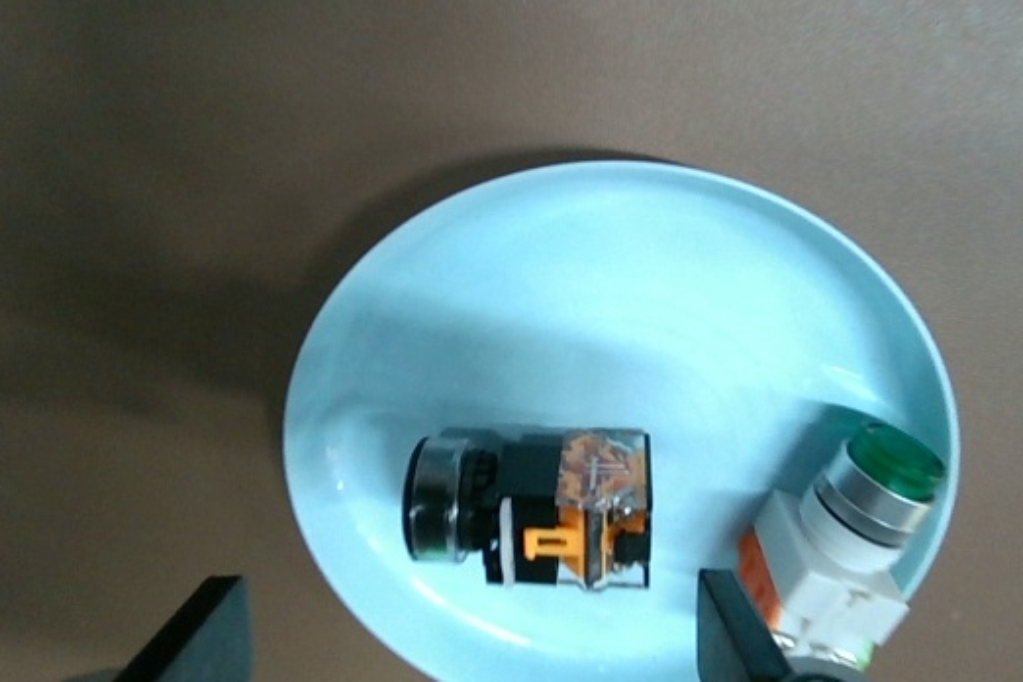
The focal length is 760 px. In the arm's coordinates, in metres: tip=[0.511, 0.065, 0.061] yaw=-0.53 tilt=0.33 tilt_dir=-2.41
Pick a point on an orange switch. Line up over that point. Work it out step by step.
Orange switch: at (534, 506)
Going straight down, the gripper lands at: (503, 472)
Error right in the image ≈ 0.009 m
Error up in the image ≈ -0.005 m
Image right, in the arm's axes = (cos(yaw), sin(yaw)) = (cos(-0.53), sin(-0.53)) = (0.863, -0.506)
Image up, in the arm's axes = (-sin(yaw), cos(yaw)) = (0.506, 0.863)
Move = error right · image right + error up · image up = 0.009 · (0.863, -0.506) + (-0.005) · (0.506, 0.863) = (0.005, -0.009) m
New position = tip + move = (0.511, 0.065) + (0.005, -0.009) = (0.516, 0.056) m
Length of the move = √(0.005² + (-0.009)²) = 0.010 m
Lined up before the move (within 0.02 m)? 0.010 < 0.02, so yes
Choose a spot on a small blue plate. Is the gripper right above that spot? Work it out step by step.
Small blue plate: at (618, 277)
Going straight down, the gripper lands at: (503, 472)
Error right in the image ≈ 0.030 m
Error up in the image ≈ 0.046 m
Image right, in the arm's axes = (cos(yaw), sin(yaw)) = (cos(-0.53), sin(-0.53)) = (0.863, -0.506)
Image up, in the arm's axes = (-sin(yaw), cos(yaw)) = (0.506, 0.863)
Move = error right · image right + error up · image up = 0.030 · (0.863, -0.506) + 0.046 · (0.506, 0.863) = (0.049, 0.025) m
New position = tip + move = (0.511, 0.065) + (0.049, 0.025) = (0.560, 0.090) m
Length of the move = √(0.049² + 0.025²) = 0.055 m
Lined up (within 0.02 m)? 0.055 ≥ 0.02, so no
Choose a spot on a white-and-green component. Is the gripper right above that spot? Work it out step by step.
White-and-green component: at (851, 528)
Going straight down, the gripper lands at: (503, 472)
Error right in the image ≈ 0.092 m
Error up in the image ≈ -0.012 m
Image right, in the arm's axes = (cos(yaw), sin(yaw)) = (cos(-0.53), sin(-0.53)) = (0.863, -0.506)
Image up, in the arm's axes = (-sin(yaw), cos(yaw)) = (0.506, 0.863)
Move = error right · image right + error up · image up = 0.092 · (0.863, -0.506) + (-0.012) · (0.506, 0.863) = (0.073, -0.057) m
New position = tip + move = (0.511, 0.065) + (0.073, -0.057) = (0.584, 0.008) m
Length of the move = √(0.073² + (-0.057)²) = 0.093 m
Lined up (within 0.02 m)? 0.093 ≥ 0.02, so no
